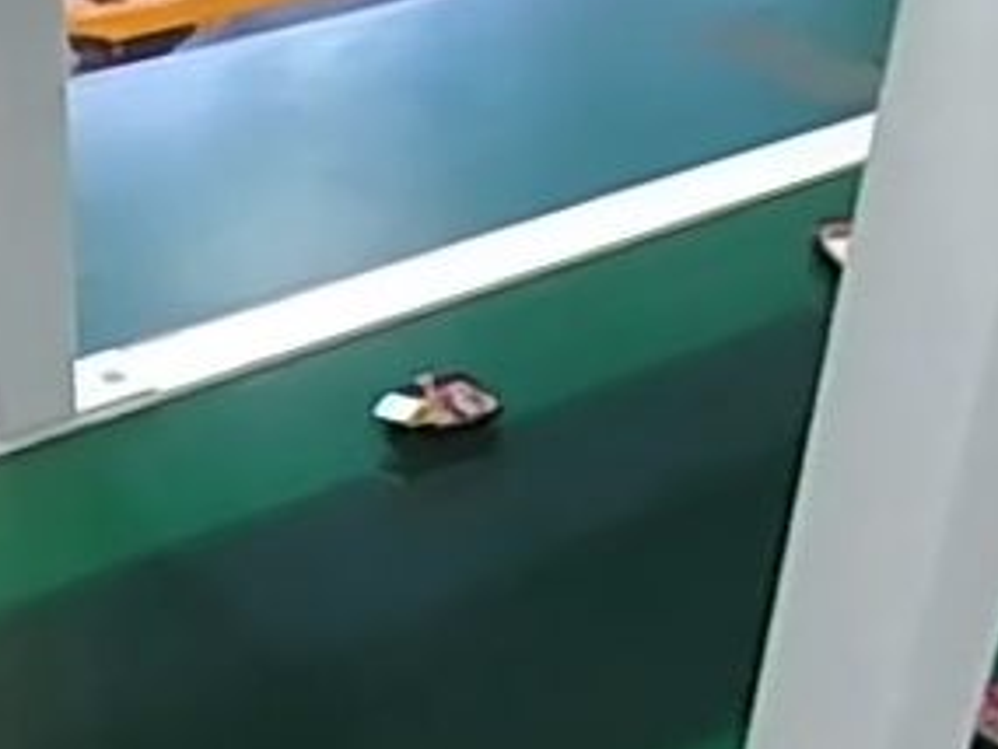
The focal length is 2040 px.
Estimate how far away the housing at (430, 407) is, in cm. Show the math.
Edges: (372, 410), (502, 406)
Physical size ≈ 5.7 cm
Size in pixels = √((502 − 372)² + (410 − 406)²) = 130 px
Distance = focal length × physical size / size in pixels = 2040 × 5.7 / 130 = 89.4 cm
